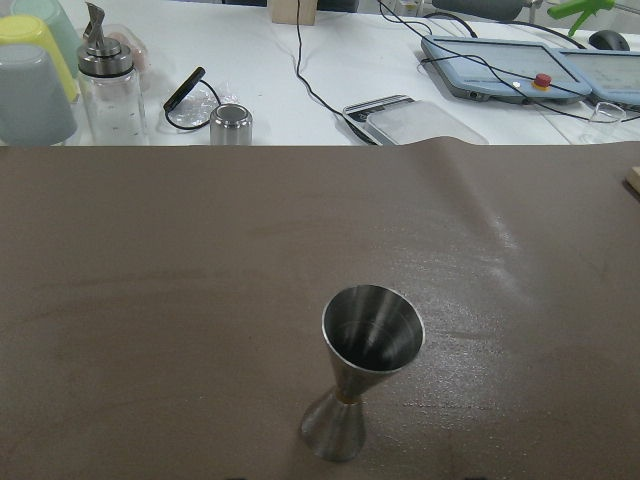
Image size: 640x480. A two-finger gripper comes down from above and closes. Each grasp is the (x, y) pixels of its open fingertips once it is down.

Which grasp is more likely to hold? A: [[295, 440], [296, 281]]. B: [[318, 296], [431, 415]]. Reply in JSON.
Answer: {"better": "B", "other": "slips"}

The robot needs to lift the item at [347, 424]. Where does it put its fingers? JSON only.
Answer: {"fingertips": [[297, 330], [427, 386]]}

